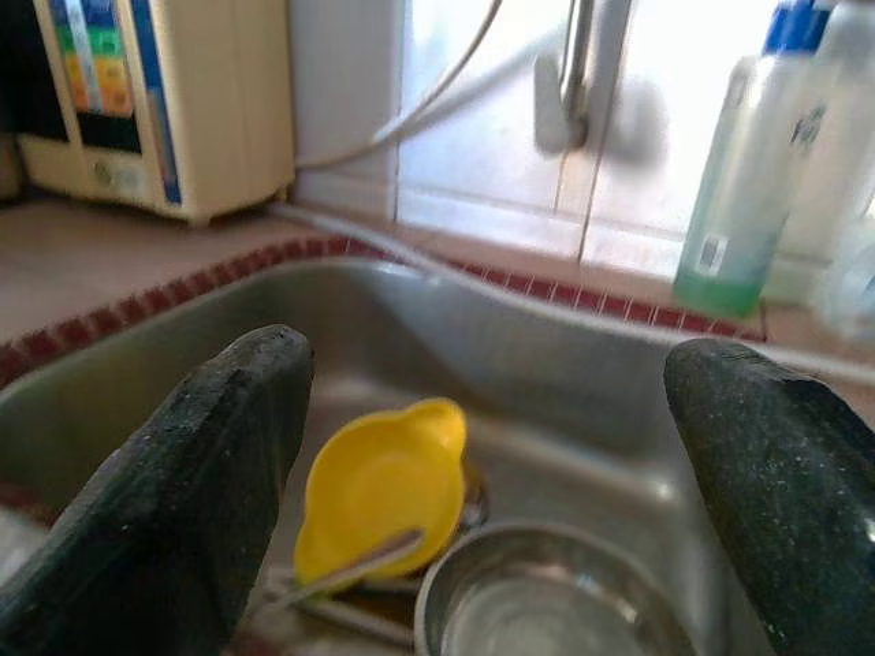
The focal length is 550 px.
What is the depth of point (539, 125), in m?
0.392
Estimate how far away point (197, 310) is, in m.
0.393
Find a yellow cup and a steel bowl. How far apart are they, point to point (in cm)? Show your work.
Yellow cup: at (376, 485), depth: about 38.0 cm
Steel bowl: at (547, 617), depth: about 33.8 cm
Offset in the image plane: about 13.1 cm
Depth offset = 38.0 - 33.8 = 4.2 cm
Distance = sqrt(offset in the image plane^2 + depth offset^2) = sqrt(13.1^2 + 4.2^2) = 13.8 cm
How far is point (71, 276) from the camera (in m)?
0.383
